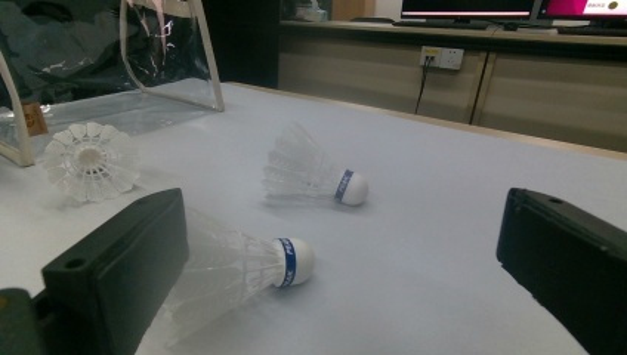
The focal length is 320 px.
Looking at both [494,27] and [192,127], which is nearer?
[192,127]

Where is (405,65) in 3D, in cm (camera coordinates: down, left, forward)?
(-44.8, -37.5, 129.2)

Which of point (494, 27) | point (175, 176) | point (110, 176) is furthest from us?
point (494, 27)

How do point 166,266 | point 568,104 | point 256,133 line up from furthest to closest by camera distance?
point 568,104, point 256,133, point 166,266

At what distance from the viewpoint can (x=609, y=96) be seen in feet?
3.301

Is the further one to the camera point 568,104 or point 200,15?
point 568,104

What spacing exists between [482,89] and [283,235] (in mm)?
1207

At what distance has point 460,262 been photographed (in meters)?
0.204

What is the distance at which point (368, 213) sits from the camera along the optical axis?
25.2 cm

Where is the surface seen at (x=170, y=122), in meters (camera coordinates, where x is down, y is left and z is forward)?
(-0.074, 0.192, 0.434)

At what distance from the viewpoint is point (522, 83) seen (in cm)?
111.3

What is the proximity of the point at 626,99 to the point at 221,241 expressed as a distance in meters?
1.337

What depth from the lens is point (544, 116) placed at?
1.112m

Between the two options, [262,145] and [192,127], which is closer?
[262,145]

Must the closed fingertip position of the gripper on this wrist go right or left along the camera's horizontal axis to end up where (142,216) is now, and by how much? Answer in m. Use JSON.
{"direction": "left", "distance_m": 0.042}

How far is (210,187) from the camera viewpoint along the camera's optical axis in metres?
0.283

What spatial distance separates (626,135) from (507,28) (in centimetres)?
51.3

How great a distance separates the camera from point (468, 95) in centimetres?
121.6

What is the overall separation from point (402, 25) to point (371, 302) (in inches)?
52.22

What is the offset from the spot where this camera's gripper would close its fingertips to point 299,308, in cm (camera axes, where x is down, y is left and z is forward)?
(6.4, 1.6, 5.9)

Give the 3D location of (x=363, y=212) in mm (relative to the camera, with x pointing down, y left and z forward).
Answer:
(28, -40, 254)

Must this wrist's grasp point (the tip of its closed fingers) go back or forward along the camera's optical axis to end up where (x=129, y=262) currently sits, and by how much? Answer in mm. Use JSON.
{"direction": "back", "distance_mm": 57}

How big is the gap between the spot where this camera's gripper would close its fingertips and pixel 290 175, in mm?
160

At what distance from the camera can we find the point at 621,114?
1.005 metres

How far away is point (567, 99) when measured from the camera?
1.064 metres

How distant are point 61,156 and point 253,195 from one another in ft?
0.490

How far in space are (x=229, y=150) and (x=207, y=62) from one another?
178mm
